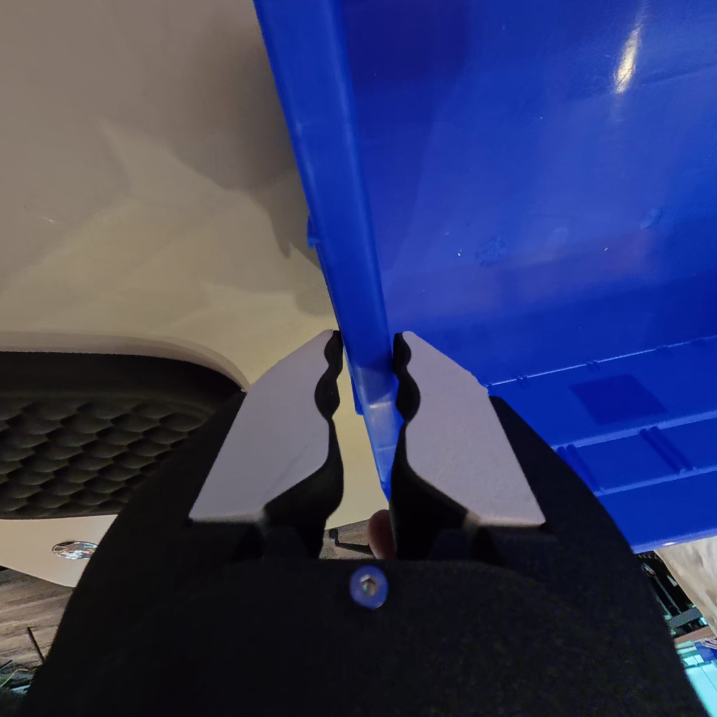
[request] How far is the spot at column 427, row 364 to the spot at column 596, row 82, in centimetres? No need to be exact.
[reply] Estimated: 12 centimetres.
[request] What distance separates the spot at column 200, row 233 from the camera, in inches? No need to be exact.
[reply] Around 5 inches.
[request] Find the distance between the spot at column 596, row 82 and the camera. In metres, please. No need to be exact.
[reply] The depth is 0.12 metres.
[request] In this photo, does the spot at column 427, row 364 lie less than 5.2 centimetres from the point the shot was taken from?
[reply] No.
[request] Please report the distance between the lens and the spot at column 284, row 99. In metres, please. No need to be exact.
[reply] About 0.07 metres from the camera.
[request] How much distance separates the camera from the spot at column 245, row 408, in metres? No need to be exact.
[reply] About 0.09 metres.
